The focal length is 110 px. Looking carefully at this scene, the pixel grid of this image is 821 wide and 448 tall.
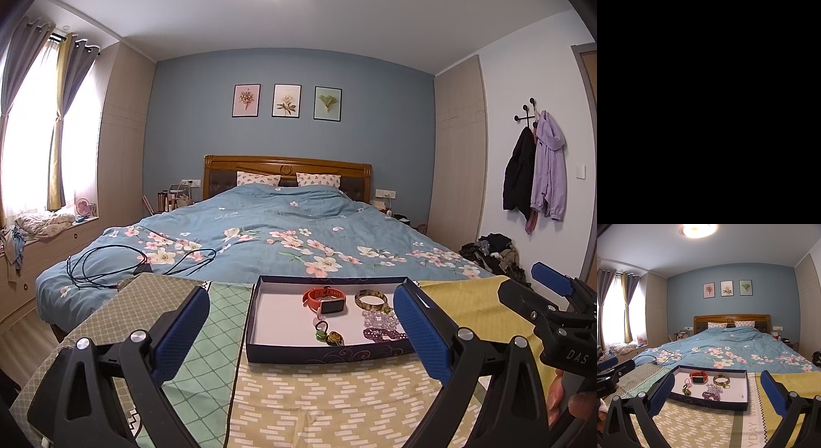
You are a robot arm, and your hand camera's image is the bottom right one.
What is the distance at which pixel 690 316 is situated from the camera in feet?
9.024

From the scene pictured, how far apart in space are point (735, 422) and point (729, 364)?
0.498 meters

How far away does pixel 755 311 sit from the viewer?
2208mm

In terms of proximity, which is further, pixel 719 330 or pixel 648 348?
pixel 719 330

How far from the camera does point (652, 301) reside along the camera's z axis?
2392 millimetres

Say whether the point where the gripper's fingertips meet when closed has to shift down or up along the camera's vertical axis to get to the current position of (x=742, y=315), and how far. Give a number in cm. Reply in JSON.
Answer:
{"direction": "up", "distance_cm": 50.5}

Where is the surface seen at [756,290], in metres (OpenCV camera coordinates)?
(1.081, -1.083, 2.125)

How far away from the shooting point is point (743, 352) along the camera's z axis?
97.4cm

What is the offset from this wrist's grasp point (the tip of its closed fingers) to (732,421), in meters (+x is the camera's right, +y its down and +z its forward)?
(0.040, 0.150, 0.053)

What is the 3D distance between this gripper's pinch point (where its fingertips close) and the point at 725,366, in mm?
535

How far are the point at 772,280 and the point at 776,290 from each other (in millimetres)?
278

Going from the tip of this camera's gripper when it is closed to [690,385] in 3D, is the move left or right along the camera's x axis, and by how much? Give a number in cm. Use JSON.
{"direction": "left", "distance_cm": 8.0}

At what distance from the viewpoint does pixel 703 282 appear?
2517 millimetres

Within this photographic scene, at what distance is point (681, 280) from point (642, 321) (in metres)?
1.559

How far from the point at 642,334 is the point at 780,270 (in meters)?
3.841

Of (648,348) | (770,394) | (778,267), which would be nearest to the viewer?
(770,394)

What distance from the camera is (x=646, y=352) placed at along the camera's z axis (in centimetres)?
107.2

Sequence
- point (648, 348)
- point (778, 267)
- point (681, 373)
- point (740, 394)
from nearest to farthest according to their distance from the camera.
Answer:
point (740, 394)
point (681, 373)
point (648, 348)
point (778, 267)

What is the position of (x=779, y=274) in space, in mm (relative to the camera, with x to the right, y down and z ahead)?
(1687, -1578, 1845)

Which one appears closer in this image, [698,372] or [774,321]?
[698,372]

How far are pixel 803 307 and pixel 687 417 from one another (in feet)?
9.074

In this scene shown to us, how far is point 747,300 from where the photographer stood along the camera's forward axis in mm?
2236

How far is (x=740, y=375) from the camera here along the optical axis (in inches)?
14.94

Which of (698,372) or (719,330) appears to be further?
(719,330)

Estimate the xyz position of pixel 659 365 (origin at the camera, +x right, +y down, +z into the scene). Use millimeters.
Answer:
(-407, 231, 779)

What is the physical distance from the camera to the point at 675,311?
2888mm

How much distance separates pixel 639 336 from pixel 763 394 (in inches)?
116.06
